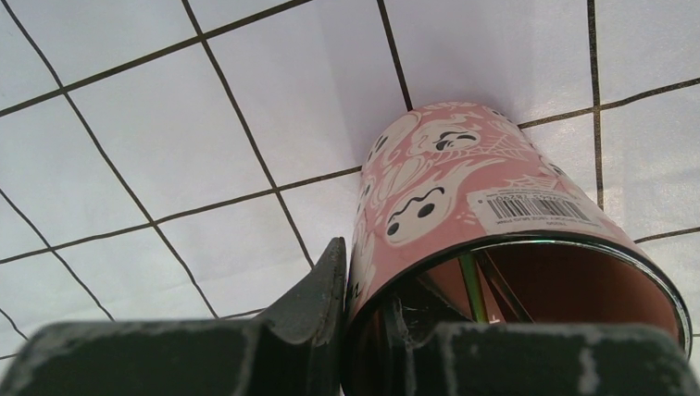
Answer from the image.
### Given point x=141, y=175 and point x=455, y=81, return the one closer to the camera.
Point x=455, y=81.

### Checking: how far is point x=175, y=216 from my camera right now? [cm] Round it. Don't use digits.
Twenty-four centimetres.

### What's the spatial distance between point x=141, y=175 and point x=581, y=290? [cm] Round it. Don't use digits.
Twenty-two centimetres.

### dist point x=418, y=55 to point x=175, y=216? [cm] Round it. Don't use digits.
Seventeen centimetres.

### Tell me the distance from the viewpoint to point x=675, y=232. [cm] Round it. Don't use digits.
Twenty-one centimetres.

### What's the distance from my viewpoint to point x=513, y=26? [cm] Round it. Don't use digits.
Seventeen centimetres.

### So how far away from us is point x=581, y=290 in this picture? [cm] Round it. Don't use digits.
Twelve centimetres.

